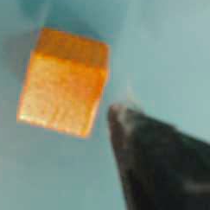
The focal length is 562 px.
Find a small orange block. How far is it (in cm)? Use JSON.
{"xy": [63, 82], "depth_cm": 18.0}
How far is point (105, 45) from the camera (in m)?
0.196
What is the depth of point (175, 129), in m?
0.122
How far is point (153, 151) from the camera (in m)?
0.108
